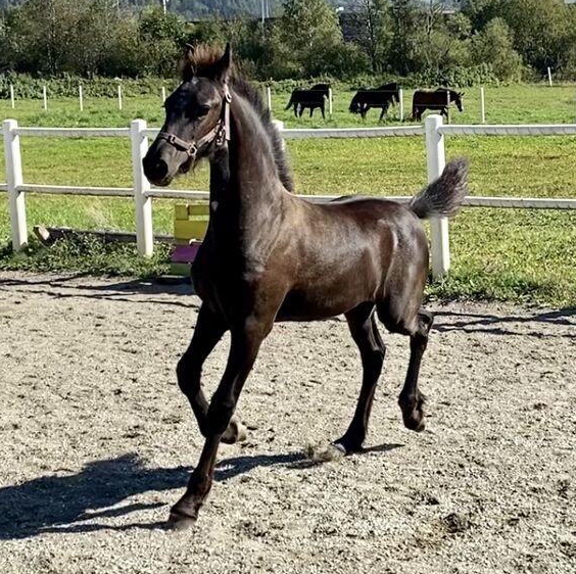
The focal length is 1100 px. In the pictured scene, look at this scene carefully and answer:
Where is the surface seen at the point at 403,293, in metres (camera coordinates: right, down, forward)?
(0.59, 0.03, 5.59)

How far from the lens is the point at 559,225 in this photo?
12021mm

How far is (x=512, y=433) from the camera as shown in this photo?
5.71 meters

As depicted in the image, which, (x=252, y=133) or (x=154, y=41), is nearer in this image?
(x=252, y=133)

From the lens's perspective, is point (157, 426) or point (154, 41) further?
point (154, 41)

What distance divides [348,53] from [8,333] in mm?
55864

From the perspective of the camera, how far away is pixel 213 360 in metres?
7.47

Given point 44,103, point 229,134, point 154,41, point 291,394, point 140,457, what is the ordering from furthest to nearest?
point 154,41 > point 44,103 > point 291,394 > point 140,457 > point 229,134

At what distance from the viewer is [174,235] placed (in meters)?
10.6

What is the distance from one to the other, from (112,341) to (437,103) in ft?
86.5

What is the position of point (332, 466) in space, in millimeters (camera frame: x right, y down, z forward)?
(212, 857, 5285)

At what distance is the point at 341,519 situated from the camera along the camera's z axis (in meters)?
4.62

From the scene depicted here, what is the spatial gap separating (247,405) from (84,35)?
5855cm

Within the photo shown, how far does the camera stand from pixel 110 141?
2762 centimetres

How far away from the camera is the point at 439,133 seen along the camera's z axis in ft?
30.8

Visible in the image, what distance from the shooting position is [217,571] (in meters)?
4.13

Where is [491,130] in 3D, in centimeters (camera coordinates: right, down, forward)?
(176, -135, 954)

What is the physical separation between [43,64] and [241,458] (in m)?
60.1

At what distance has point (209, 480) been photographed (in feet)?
15.4

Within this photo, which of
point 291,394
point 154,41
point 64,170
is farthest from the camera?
point 154,41

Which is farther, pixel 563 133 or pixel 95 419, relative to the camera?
pixel 563 133

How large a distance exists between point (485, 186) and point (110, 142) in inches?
542

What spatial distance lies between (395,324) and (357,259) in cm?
51
